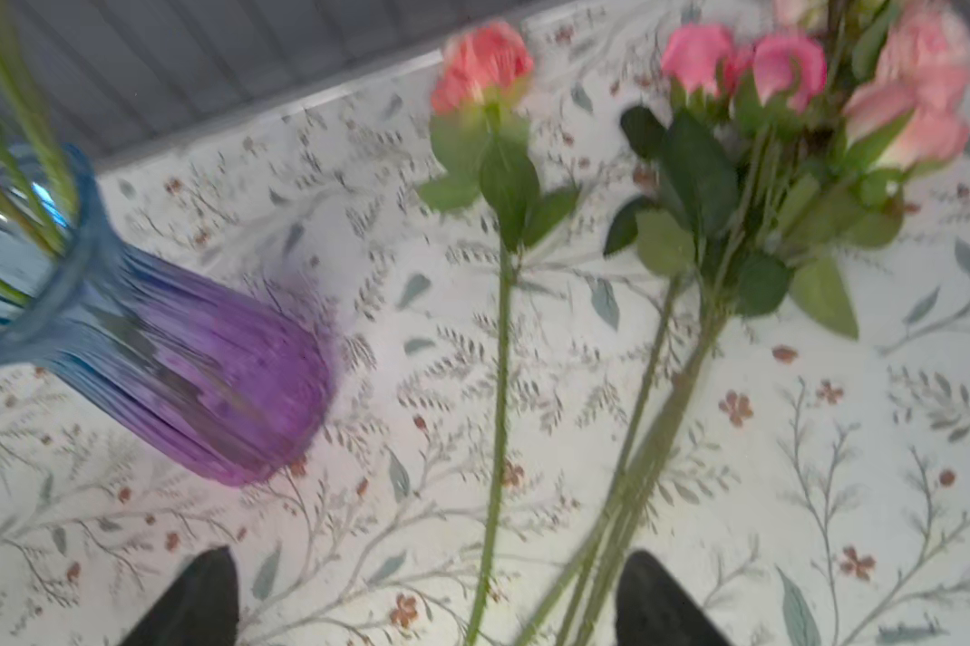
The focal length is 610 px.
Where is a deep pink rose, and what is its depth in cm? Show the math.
Pixel: (489, 60)
Endpoints: (443, 71), (530, 56)
Apparent size = √((530 - 443)² + (71 - 56)²) = 88 px
True size ≈ 6.7 cm
Distance from the camera = focal length × true size / apparent size = 610 × 6.7 / 88 = 46.4 cm
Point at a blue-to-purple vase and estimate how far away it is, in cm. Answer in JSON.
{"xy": [194, 361], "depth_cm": 30.8}
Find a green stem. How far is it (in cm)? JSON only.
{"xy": [508, 264], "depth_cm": 41.2}
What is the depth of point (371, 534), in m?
0.361
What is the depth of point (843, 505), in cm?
29.5
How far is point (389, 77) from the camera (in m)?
0.539
